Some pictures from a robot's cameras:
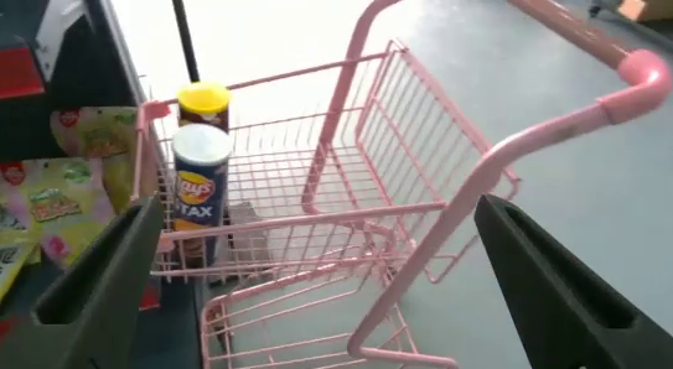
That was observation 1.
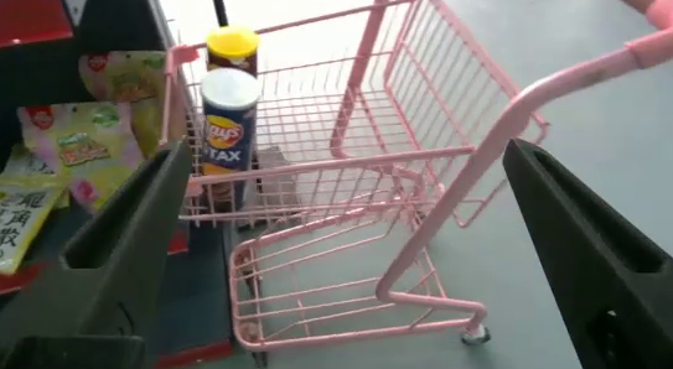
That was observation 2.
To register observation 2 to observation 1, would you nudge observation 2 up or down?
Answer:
down
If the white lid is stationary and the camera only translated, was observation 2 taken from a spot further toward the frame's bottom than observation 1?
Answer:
yes
